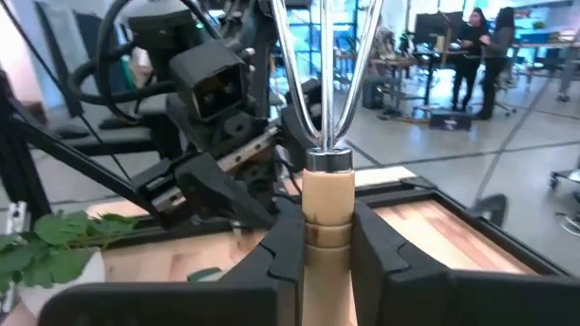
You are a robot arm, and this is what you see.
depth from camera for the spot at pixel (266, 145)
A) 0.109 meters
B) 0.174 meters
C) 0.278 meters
C
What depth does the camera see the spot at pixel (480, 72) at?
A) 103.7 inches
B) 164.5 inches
B
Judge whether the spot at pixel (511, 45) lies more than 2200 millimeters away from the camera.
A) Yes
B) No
A
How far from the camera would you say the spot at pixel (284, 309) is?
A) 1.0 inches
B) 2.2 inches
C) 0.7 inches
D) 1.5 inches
D
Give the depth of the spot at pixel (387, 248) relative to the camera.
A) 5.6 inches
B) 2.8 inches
B
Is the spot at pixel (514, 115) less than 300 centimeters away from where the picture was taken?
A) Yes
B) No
B
